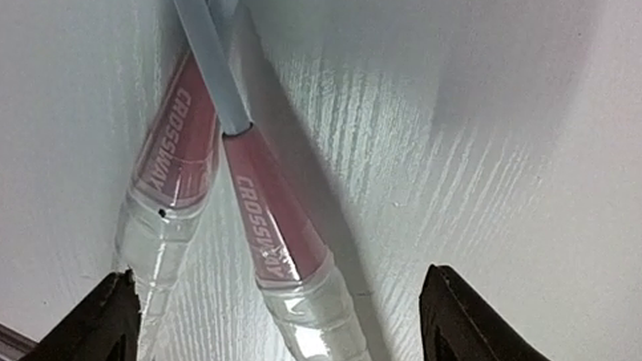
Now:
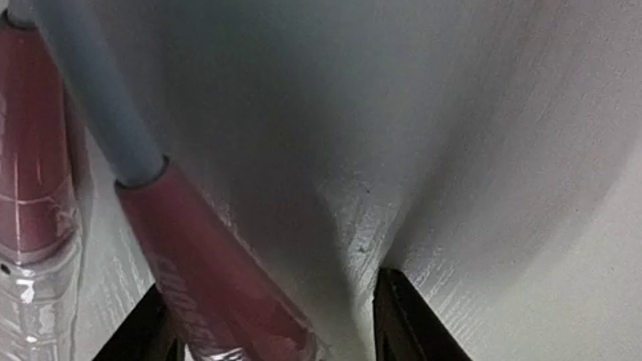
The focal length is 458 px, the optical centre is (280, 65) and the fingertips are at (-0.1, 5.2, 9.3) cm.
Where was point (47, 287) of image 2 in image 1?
[183, 230]
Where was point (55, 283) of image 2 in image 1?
[188, 228]
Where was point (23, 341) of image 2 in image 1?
[146, 284]
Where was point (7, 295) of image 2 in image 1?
[152, 237]
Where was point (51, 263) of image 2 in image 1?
[191, 210]
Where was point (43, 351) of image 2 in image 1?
[157, 297]
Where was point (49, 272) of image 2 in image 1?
[187, 218]
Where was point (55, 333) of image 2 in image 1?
[171, 279]
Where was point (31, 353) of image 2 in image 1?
[147, 297]
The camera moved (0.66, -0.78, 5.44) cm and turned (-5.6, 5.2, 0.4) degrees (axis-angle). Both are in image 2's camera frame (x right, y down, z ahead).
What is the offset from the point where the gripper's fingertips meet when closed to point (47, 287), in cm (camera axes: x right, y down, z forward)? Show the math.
In image 1: (183, 230)
Lens distortion: too large to triangulate
Depth by eye ~ 7.8 cm
Right of the camera ~ -4.8 cm
Down from the camera ~ 4.5 cm
Offset = (right, down, depth) - fingertips = (-4.8, 4.5, 7.8) - (-0.1, 5.2, 9.3) = (-4.7, -0.7, -1.5) cm
Would the fingertips close on that exact spot? maybe
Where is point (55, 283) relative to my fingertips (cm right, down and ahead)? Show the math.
In image 1: (188, 228)
Lens distortion: too large to triangulate
Depth by eye ~ 8.0 cm
Right of the camera ~ -4.7 cm
Down from the camera ~ 4.5 cm
Offset = (right, down, depth) - fingertips = (-4.7, 4.5, 8.0) - (-0.1, 5.2, 9.3) = (-4.6, -0.7, -1.3) cm
Would the fingertips close on that exact spot? maybe
